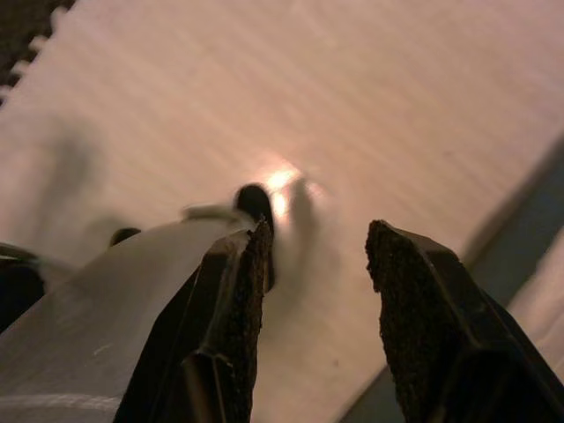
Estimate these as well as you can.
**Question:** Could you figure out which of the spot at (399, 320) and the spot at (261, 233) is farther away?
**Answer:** The spot at (261, 233) is more distant.

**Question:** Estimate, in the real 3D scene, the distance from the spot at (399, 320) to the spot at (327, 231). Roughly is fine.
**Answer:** About 58 centimetres, straight-line.

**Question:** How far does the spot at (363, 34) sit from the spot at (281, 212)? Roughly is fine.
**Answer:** My estimate is 33 centimetres.

